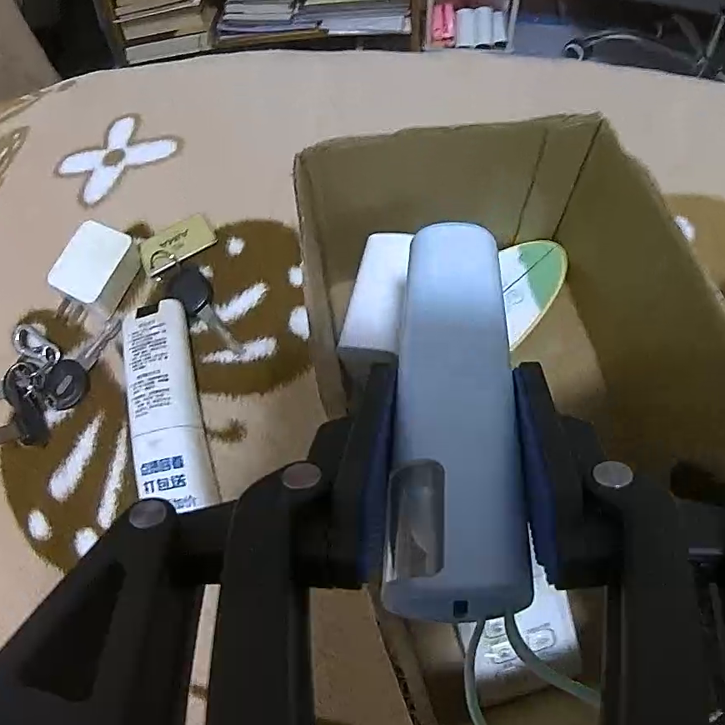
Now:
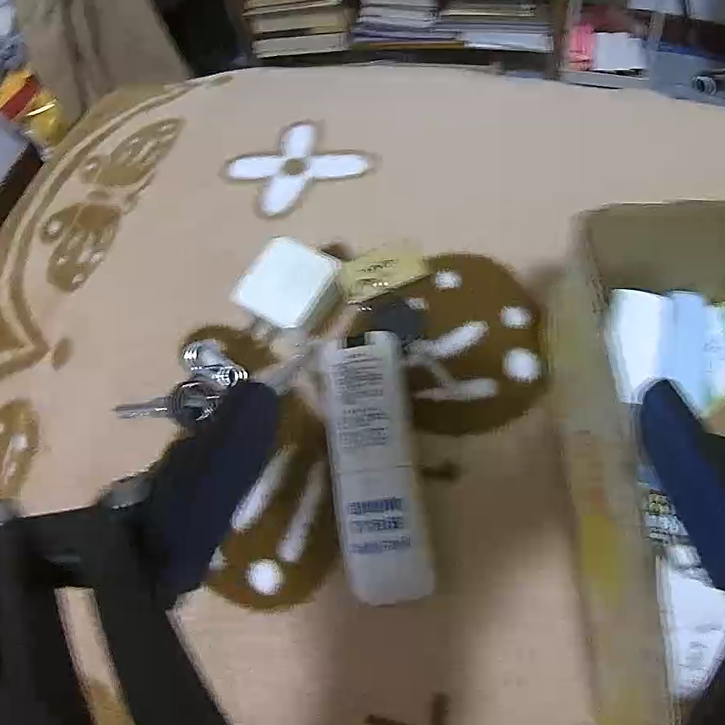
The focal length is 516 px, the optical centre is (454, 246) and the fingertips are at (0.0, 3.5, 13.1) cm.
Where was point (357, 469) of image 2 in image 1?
[146, 431]
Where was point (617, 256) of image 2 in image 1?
[359, 196]
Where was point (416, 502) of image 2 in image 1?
[197, 460]
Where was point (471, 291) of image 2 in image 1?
[256, 255]
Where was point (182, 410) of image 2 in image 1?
[12, 390]
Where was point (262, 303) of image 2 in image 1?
[68, 282]
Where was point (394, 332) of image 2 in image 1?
[179, 299]
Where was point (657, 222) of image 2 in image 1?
[399, 156]
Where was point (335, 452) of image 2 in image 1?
[131, 416]
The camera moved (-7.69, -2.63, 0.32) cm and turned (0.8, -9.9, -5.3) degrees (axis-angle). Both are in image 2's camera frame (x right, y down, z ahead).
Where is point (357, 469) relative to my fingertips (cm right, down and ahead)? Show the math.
In image 1: (146, 431)
Lens distortion: too large to triangulate
Depth by eye ~ 23.3 cm
Right of the camera ~ -4.8 cm
Down from the camera ~ 10.9 cm
Offset = (right, down, depth) - fingertips = (-4.8, 10.9, 23.3) - (0.0, 3.5, 13.1) = (-4.8, 7.4, 10.2) cm
Would closing now pinch that exact spot? no
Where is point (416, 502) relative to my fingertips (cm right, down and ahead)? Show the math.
In image 1: (197, 460)
Lens distortion: too large to triangulate
Depth by eye ~ 22.6 cm
Right of the camera ~ -1.9 cm
Down from the camera ~ 12.3 cm
Offset = (right, down, depth) - fingertips = (-1.9, 12.3, 22.6) - (0.0, 3.5, 13.1) = (-1.9, 8.8, 9.5) cm
Would closing now pinch that exact spot? no
